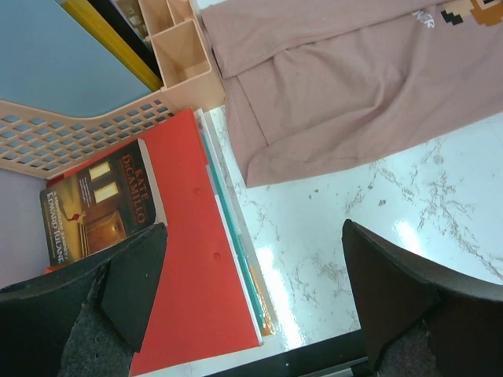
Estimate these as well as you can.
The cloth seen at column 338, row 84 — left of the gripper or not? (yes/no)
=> no
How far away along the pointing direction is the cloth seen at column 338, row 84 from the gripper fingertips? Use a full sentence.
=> Along the gripper's pointing direction, the cloth seen at column 338, row 84 lies ahead of the fingertips by 31.2 centimeters.
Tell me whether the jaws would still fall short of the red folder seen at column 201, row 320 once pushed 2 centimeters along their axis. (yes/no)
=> yes
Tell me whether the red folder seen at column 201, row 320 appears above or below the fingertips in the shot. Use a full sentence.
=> In the shot, the red folder seen at column 201, row 320 is below the fingertips.
